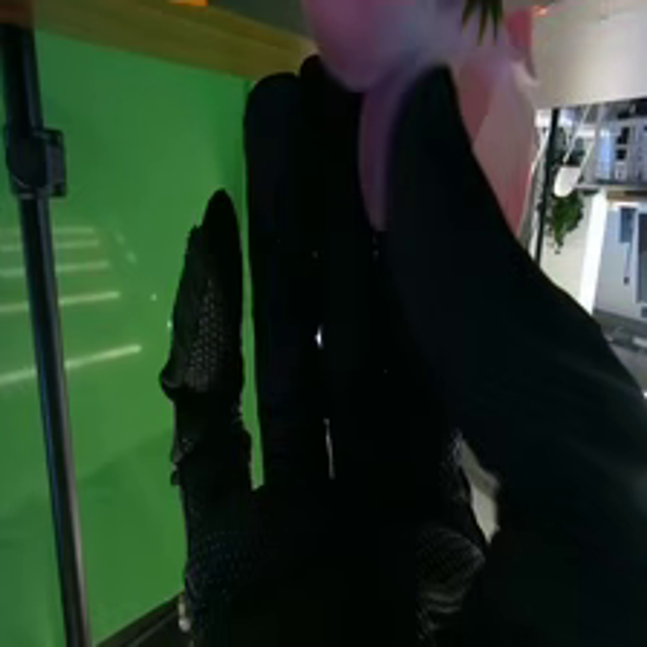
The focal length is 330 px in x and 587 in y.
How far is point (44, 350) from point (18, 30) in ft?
0.47

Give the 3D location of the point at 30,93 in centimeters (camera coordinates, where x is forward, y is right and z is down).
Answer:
(25.6, -23.4, -10.1)

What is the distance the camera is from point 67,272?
93.8 centimetres

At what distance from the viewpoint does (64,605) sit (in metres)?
0.30

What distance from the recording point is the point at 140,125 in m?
1.02

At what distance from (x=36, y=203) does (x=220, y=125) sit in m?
1.01

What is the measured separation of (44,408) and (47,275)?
0.217 feet

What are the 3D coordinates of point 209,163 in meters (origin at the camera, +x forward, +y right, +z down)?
(1.182, -0.425, -0.324)

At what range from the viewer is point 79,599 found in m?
0.31

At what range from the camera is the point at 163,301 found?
1132 millimetres

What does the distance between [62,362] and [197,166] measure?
0.95 meters

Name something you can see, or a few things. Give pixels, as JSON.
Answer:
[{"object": "soft-petalled pink flower", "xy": [348, 36]}]

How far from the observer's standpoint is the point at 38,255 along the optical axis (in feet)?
0.88

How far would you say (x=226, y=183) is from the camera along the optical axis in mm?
1236

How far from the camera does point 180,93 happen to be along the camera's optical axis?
1.09 meters
